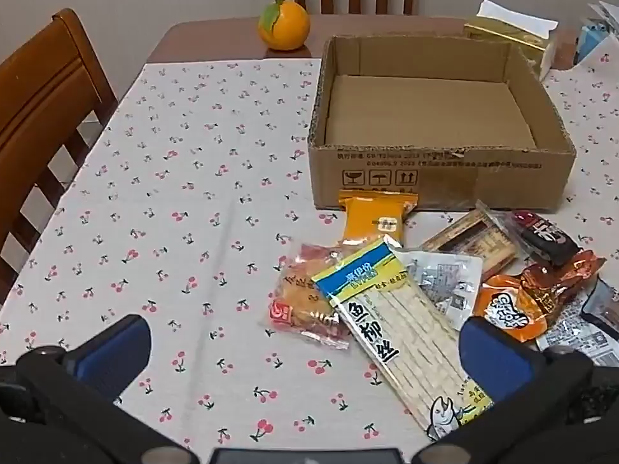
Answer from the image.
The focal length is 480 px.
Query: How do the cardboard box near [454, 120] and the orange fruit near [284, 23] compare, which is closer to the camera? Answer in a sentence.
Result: The nearer one is the cardboard box.
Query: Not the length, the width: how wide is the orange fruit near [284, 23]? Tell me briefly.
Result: 75 mm, roughly.
